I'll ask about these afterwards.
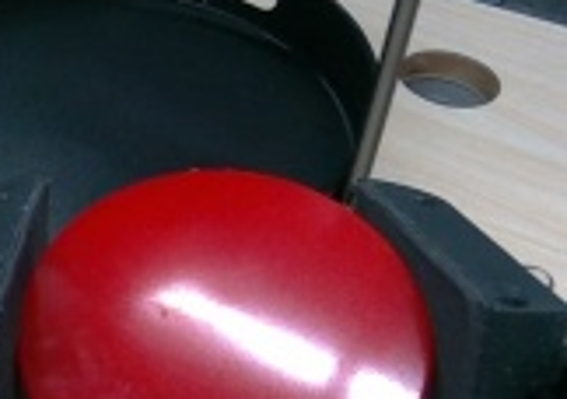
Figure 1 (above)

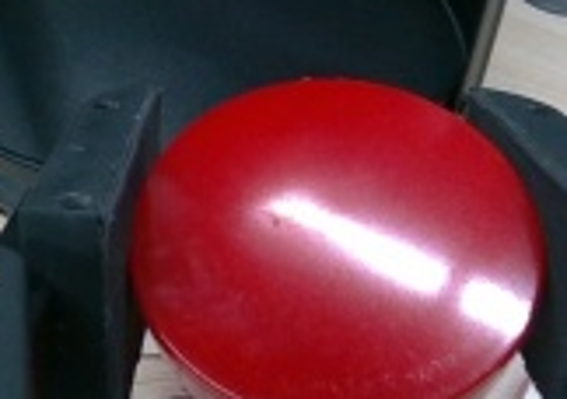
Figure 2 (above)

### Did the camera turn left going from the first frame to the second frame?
Yes

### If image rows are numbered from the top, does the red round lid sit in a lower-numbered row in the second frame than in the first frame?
Yes

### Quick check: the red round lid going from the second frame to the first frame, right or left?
Left

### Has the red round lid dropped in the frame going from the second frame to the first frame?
Yes

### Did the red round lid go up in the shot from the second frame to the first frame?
No

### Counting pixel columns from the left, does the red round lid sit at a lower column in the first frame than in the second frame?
Yes

